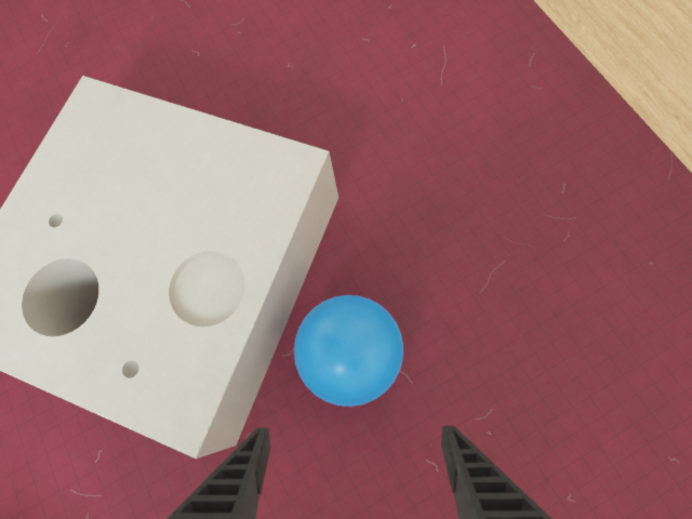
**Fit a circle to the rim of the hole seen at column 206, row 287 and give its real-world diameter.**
4 cm

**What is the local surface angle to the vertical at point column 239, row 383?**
0°

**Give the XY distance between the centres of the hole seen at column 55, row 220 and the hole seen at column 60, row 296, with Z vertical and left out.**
4 cm

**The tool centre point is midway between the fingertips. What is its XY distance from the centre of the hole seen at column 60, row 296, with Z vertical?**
16 cm

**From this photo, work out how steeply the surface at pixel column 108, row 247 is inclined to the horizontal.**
0°

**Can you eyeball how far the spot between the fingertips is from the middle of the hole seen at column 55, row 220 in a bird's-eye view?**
19 cm

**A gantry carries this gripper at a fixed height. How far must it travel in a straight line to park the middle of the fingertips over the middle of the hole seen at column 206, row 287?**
10 cm

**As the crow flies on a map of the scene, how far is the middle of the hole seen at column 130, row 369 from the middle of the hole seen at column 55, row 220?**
9 cm

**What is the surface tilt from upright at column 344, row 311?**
56°

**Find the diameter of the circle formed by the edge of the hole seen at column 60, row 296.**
4 cm

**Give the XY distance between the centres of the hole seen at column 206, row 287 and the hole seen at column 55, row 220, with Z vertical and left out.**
9 cm

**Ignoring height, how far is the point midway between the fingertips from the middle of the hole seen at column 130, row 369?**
11 cm

